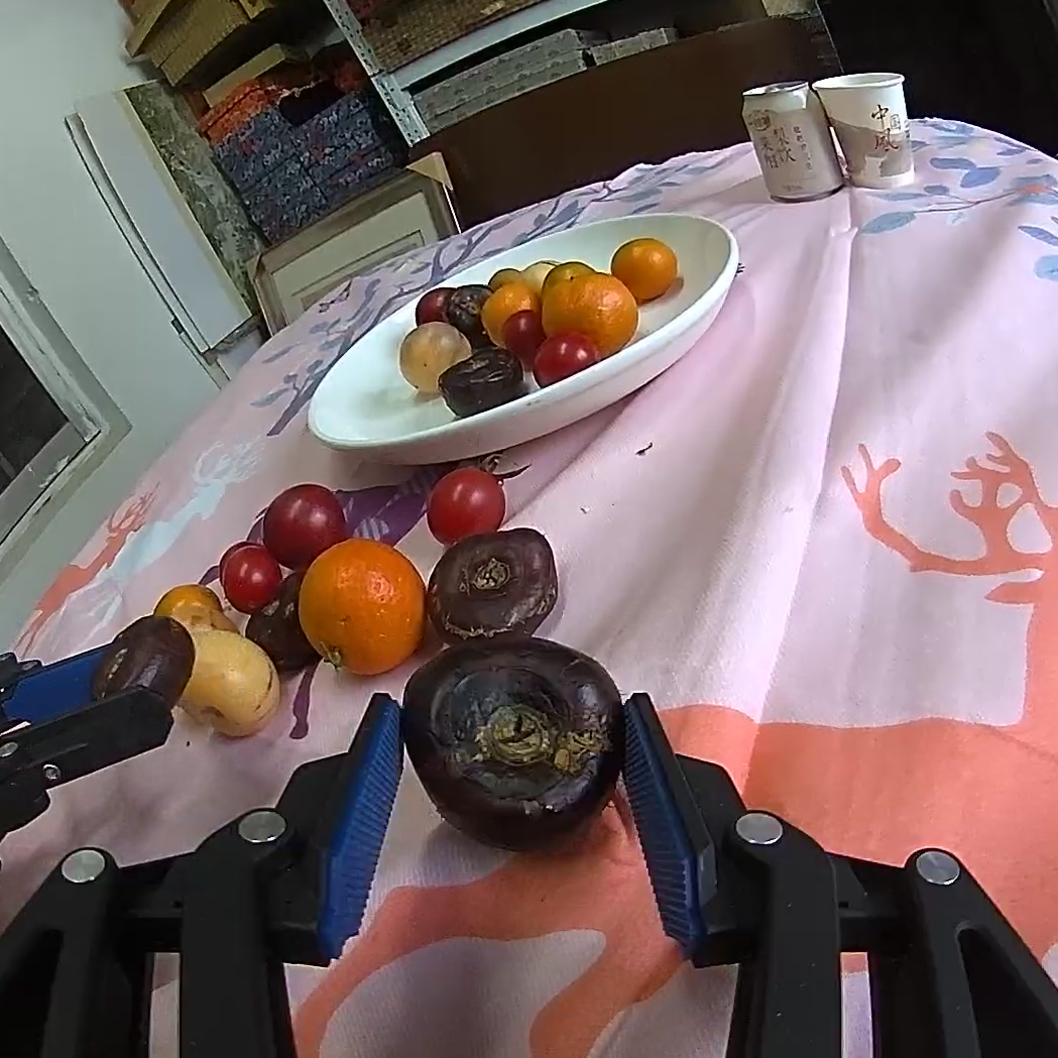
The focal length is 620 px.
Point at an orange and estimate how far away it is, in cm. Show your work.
Location: (360, 605)
Opposite edges: (362, 539), (362, 674)
Apparent size = 674 − 539 = 135 px
Physical size ≈ 4.4 cm
Distance from the camera = focal length × physical size ÷ apparent size = 620 × 4.4 ÷ 135 = 20.2 cm
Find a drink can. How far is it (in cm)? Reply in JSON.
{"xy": [787, 123], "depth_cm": 33.8}
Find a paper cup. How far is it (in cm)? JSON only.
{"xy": [864, 104], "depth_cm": 29.5}
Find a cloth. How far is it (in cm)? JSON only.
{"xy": [949, 546], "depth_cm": 14.3}
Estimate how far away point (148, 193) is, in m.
1.228
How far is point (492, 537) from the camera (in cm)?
20.5
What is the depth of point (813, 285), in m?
0.274
